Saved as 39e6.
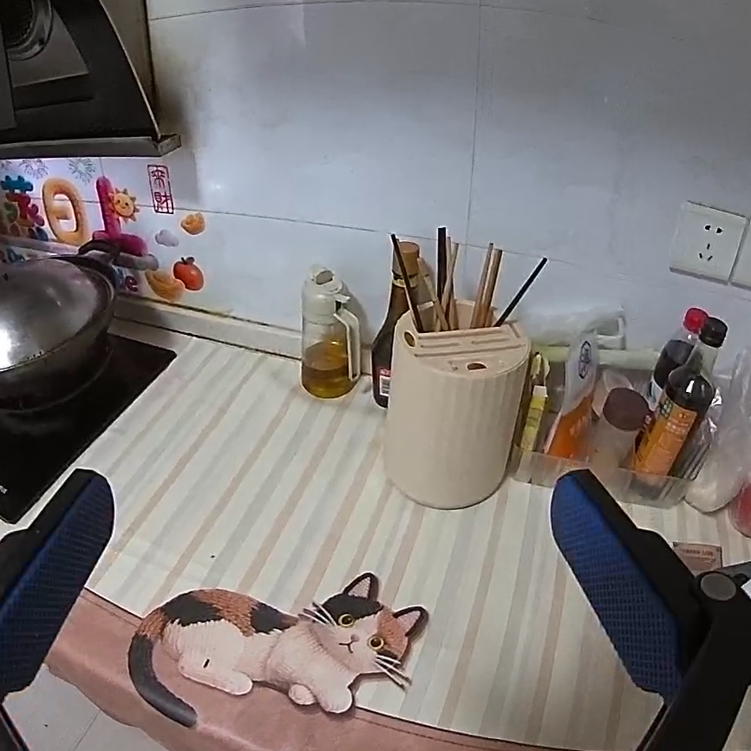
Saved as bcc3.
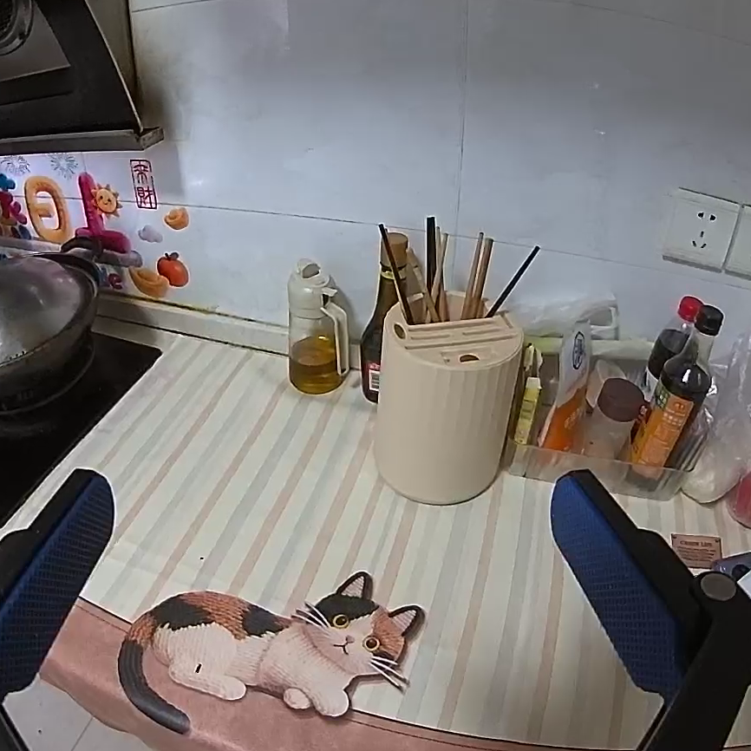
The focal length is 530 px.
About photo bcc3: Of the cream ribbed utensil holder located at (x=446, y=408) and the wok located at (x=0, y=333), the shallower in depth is the cream ribbed utensil holder.
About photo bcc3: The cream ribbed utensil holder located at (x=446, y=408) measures 14cm across.
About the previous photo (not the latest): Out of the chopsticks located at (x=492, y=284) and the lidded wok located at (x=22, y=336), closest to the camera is the chopsticks.
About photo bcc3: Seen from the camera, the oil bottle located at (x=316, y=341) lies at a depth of 69cm.
